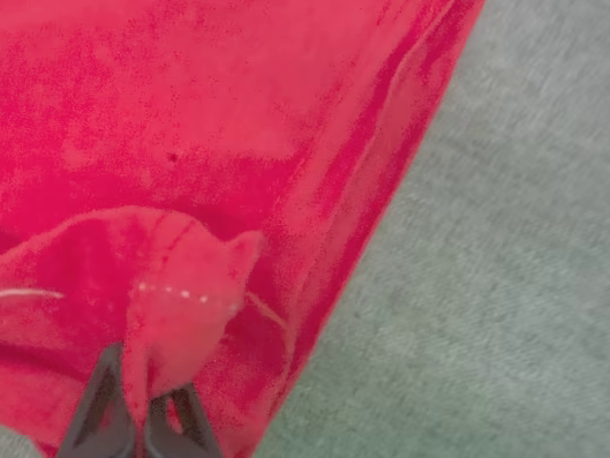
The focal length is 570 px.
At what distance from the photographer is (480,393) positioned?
0.126m

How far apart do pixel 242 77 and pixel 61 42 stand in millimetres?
45

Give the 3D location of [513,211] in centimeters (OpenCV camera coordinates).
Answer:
(4.1, -0.3, 13.6)

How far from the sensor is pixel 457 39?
144mm

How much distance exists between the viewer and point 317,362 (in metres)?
0.124

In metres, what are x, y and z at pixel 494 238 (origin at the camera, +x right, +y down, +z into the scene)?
(0.037, 0.003, 0.134)

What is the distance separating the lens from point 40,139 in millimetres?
128

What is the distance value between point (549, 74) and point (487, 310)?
5.3 cm

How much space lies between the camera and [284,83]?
5.34 inches

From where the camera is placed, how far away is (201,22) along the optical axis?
0.452 feet

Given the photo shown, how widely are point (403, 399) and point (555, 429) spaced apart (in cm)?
2.9

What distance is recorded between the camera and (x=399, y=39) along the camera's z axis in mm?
140

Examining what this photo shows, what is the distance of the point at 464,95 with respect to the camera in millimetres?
141

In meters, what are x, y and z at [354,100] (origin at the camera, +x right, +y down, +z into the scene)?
(0.009, -0.027, 0.135)

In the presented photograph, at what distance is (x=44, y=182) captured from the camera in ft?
0.411

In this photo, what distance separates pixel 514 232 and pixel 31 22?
12.0 cm

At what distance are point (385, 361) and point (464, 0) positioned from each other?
8.1 centimetres
